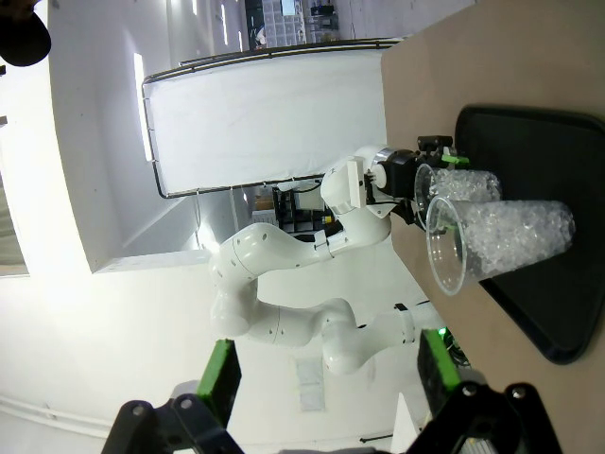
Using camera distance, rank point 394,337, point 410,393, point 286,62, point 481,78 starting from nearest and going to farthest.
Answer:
1. point 481,78
2. point 394,337
3. point 410,393
4. point 286,62

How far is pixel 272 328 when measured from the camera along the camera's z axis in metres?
0.884

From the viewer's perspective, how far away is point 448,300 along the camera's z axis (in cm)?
63.0

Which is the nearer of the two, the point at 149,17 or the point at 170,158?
the point at 170,158

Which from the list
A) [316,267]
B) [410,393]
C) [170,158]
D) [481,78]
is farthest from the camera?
[170,158]

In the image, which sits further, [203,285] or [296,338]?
[203,285]

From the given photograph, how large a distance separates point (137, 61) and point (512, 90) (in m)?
3.425

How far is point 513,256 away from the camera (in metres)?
0.266

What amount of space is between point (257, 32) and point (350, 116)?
6027 millimetres

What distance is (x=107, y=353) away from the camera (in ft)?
7.064

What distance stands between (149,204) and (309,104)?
5.911 feet

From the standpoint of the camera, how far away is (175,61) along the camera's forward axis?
3.653 metres

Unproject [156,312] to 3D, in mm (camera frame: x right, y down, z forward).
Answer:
(-971, 496, 2054)

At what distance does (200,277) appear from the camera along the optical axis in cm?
198.6

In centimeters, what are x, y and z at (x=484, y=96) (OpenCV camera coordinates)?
(25.7, -19.9, 39.9)

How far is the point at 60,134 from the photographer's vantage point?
69.12 inches

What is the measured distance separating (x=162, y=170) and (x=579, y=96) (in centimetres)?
254.8

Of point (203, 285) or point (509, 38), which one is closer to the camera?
point (509, 38)

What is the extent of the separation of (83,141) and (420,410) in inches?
102.10

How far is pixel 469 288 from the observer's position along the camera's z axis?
53.9 cm

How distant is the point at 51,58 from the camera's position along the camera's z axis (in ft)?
5.127

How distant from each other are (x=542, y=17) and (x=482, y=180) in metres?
0.224

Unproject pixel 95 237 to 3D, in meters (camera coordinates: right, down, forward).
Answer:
(-1.509, 0.000, 2.138)
